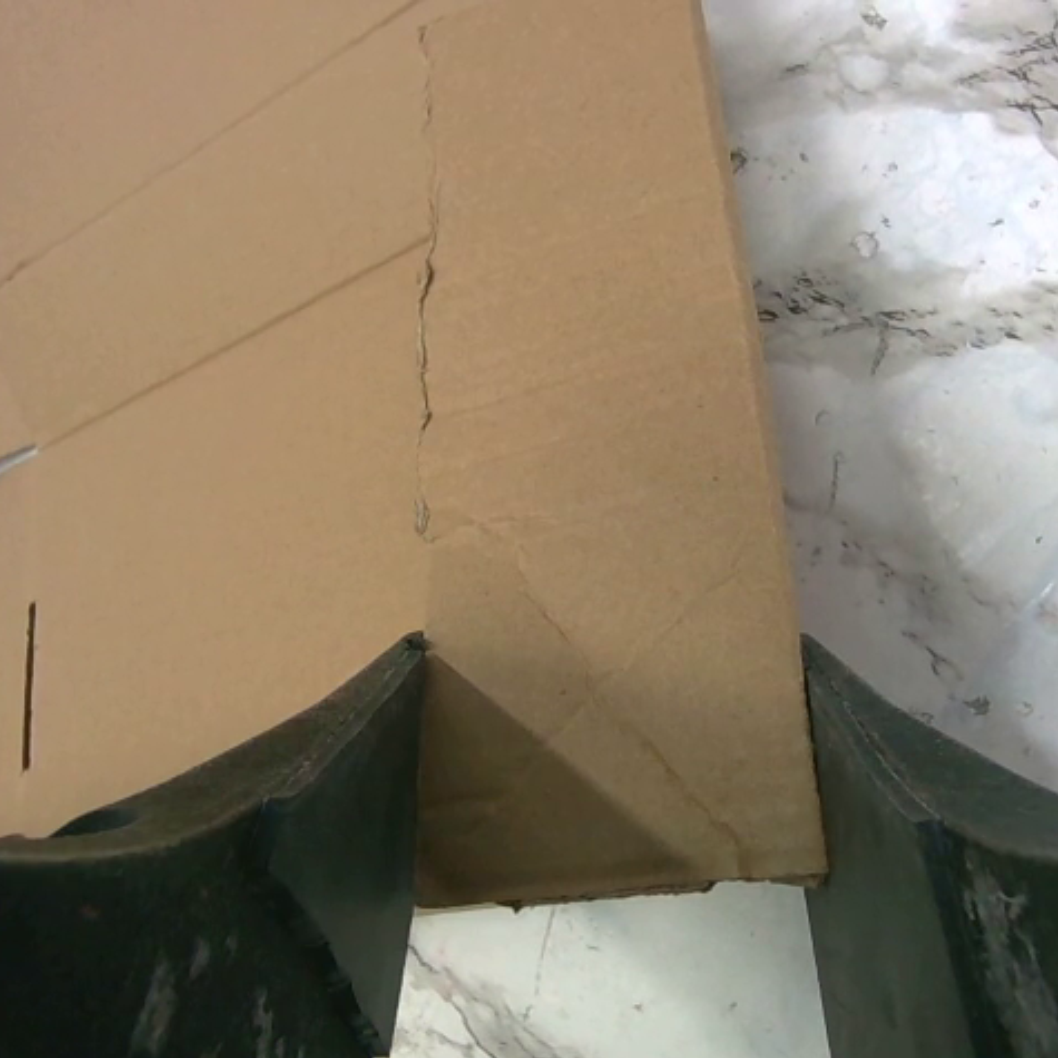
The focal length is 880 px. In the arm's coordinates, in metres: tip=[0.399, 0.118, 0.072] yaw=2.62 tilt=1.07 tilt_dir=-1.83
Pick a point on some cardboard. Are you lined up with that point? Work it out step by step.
Cardboard: at (364, 328)
Spot straight below the gripper: (621, 655)
Error right in the picture ≈ -0.111 m
Error up in the picture ≈ 0.097 m
Picture right, in the arm's axes = (cos(yaw), sin(yaw)) = (cos(2.62), sin(2.62)) = (-0.867, 0.498)
Picture up, in the arm's axes = (-sin(yaw), cos(yaw)) = (-0.498, -0.867)
Move = error right × picture right + error up × picture up = -0.111 × (-0.867, 0.498) + 0.097 × (-0.498, -0.867) = (0.048, -0.139) m
Goal = tip + move = (0.399, 0.118) + (0.048, -0.139) = (0.447, -0.021) m
Length of the move = √(0.048² + (-0.139)²) = 0.147 m
Lined up (within 0.02 m)? 0.147 ≥ 0.02, so no
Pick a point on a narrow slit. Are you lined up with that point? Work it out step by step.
Narrow slit: at (27, 756)
Spot straight below the gripper: (621, 655)
Error right in the picture ≈ -0.259 m
Error up in the picture ≈ -0.030 m
Picture right, in the arm's axes = (cos(yaw), sin(yaw)) = (cos(2.62), sin(2.62)) = (-0.867, 0.498)
Picture up, in the arm's axes = (-sin(yaw), cos(yaw)) = (-0.498, -0.867)
Move = error right × picture right + error up × picture up = -0.259 × (-0.867, 0.498) + (-0.030) × (-0.498, -0.867) = (0.239, -0.103) m
Goal = tip + move = (0.399, 0.118) + (0.239, -0.103) = (0.638, 0.015) m
Length of the move = √(0.239² + (-0.103)²) = 0.260 m
Lined up (within 0.02 m)? 0.260 ≥ 0.02, so no
